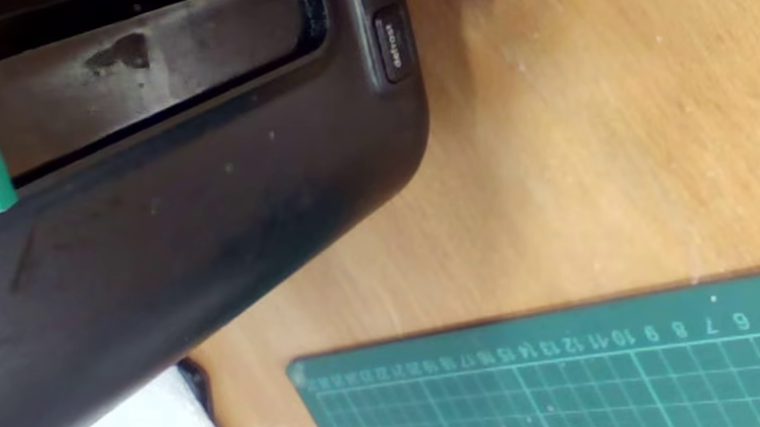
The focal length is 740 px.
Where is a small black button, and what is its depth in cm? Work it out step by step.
Position in the image: (388, 20)
Endpoints: (386, 8), (403, 78)
Size in pixels = sqrt((403 - 386)**2 + (78 - 8)**2) = 72 px
Physical size ~ 2.9 cm
Distance from the camera = focal length * physical size / size in pixels = 740 * 2.9 / 72 = 29.8 cm
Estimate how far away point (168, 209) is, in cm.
21.8
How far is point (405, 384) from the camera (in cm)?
45.7
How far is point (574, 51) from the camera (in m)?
0.318
